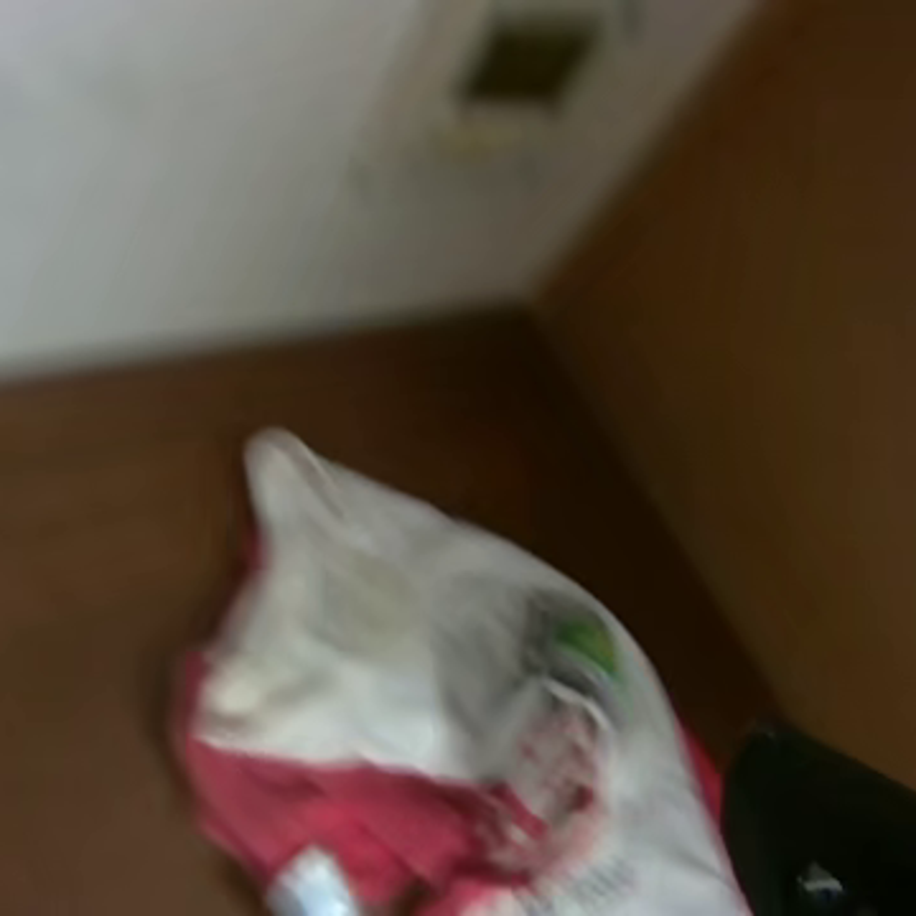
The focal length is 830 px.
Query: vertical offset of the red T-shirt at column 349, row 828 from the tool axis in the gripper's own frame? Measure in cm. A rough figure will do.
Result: Move 24 cm down.
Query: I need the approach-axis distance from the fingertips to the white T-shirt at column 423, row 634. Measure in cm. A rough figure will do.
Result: Still 28 cm.
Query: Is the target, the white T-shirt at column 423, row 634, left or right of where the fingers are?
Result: Pretty sure it's right.
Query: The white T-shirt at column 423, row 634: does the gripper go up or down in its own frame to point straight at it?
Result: Shift down.
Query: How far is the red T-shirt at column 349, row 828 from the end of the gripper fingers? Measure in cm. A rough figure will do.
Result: Close to 32 cm.
